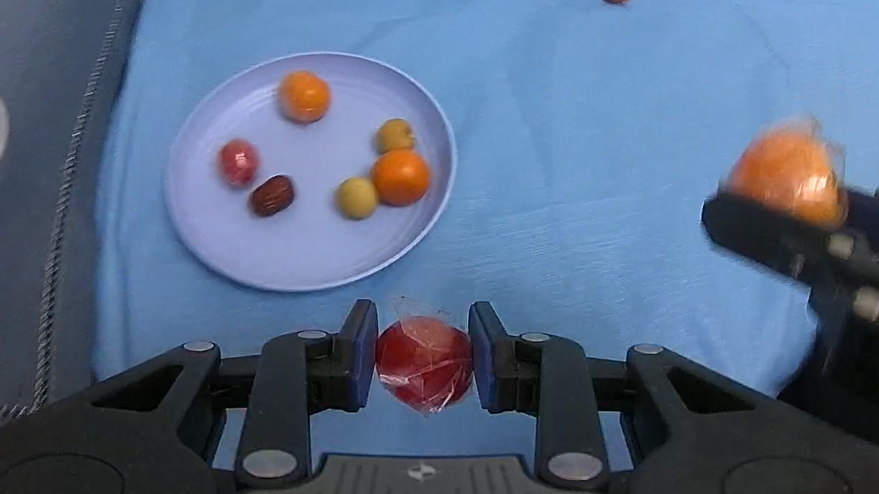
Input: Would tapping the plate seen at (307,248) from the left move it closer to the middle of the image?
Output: yes
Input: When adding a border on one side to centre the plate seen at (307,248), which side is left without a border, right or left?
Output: right
